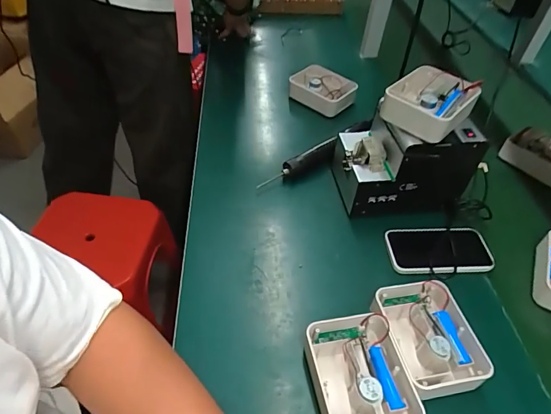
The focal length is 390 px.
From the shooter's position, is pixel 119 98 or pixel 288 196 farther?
pixel 119 98

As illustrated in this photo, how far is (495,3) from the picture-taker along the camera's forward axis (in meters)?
1.296

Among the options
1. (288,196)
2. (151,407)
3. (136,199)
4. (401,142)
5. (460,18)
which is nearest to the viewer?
(151,407)

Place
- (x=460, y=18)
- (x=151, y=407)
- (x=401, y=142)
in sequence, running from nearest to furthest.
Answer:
(x=151, y=407) → (x=401, y=142) → (x=460, y=18)

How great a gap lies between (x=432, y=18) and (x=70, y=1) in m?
0.852

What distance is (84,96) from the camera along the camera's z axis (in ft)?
3.302

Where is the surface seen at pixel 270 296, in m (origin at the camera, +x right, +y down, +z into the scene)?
(-0.007, 0.120, 0.526)

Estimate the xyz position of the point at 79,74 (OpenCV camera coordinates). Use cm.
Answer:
(-47.9, -32.4, 95.5)

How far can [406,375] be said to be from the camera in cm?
42.7

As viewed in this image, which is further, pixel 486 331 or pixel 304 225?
pixel 304 225

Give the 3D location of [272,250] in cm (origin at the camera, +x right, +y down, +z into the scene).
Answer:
(-0.5, 6.5, 58.0)

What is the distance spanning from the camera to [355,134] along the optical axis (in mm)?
658

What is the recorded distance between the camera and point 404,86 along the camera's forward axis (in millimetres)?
583

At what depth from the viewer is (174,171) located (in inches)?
47.21

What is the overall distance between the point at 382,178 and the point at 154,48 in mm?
605

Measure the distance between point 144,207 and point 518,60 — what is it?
1.092 metres

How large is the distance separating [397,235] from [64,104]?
0.913 m

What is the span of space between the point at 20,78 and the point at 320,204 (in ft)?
4.722

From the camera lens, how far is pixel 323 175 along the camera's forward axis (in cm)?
69.8

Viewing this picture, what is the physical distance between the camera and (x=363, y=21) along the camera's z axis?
1060mm

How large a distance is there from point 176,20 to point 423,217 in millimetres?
660

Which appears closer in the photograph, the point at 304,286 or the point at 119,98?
the point at 304,286

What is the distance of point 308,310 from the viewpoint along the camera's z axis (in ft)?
1.680
